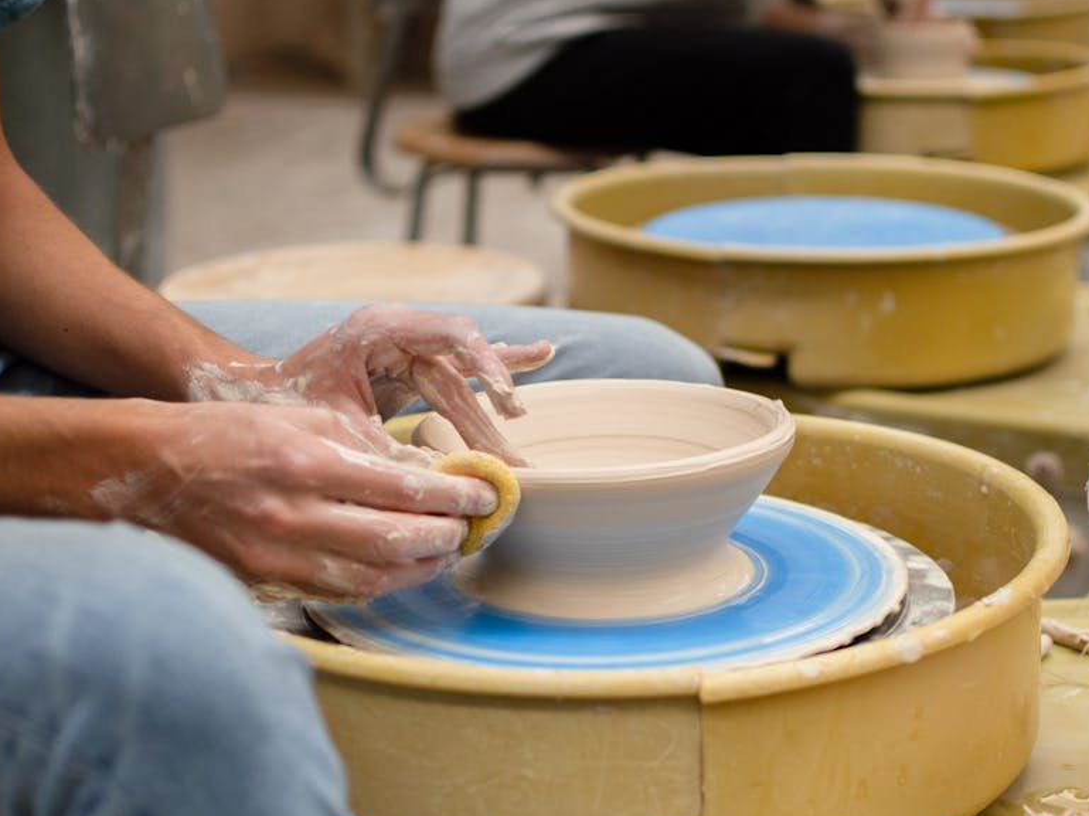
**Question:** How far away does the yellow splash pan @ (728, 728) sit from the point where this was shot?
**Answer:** Approximately 1.206 meters.

